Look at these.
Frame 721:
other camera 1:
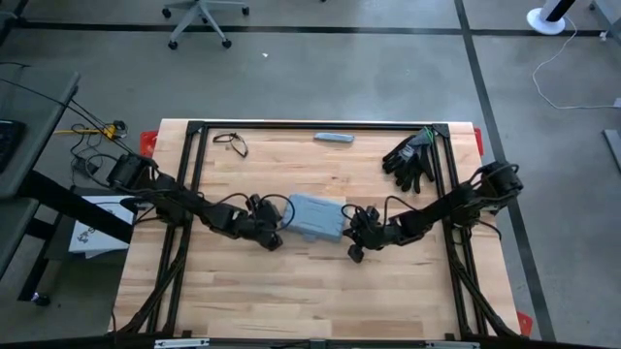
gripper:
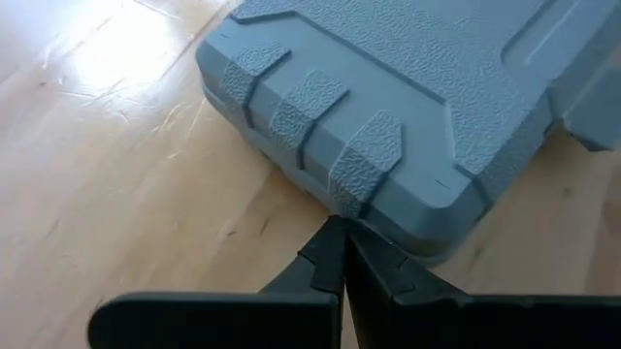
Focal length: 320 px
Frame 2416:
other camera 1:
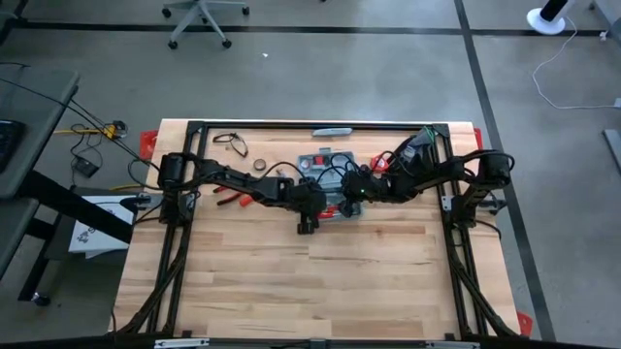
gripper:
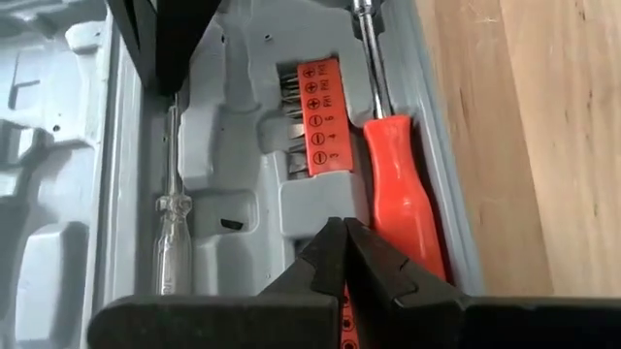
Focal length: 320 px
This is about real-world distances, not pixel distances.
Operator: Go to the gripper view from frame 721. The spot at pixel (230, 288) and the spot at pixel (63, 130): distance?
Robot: I get 13.3 cm.
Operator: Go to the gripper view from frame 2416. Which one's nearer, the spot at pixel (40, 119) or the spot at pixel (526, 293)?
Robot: Going with the spot at pixel (526, 293).
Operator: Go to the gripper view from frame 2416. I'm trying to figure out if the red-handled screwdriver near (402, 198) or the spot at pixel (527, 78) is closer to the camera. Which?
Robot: That's the red-handled screwdriver near (402, 198).
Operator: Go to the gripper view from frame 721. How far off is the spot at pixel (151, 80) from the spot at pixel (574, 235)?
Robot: 22.9 cm or so.
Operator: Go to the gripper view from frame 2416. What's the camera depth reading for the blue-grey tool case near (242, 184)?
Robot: It's 12.6 cm away.
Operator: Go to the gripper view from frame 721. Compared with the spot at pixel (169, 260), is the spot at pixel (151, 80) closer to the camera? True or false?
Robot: False
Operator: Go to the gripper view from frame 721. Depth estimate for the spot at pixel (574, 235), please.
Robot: Close to 13.3 cm.
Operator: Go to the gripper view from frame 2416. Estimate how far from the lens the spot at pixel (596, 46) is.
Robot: 13.1 cm, roughly.
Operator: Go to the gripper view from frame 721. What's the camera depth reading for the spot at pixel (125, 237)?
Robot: Roughly 14.2 cm from the viewpoint.
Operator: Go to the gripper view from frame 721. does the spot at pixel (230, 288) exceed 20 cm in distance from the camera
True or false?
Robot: False
